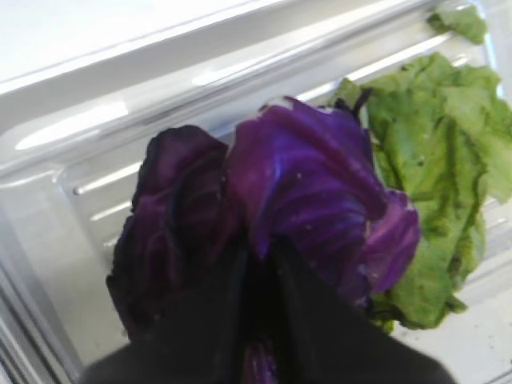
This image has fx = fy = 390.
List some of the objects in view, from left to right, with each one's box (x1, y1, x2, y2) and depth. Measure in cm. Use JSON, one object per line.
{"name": "clear plastic tray", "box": [0, 0, 512, 384], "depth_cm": 14.6}
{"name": "green lettuce leaf", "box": [333, 54, 512, 330], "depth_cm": 15.8}
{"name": "green lettuce leaf", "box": [427, 6, 487, 44], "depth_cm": 15.6}

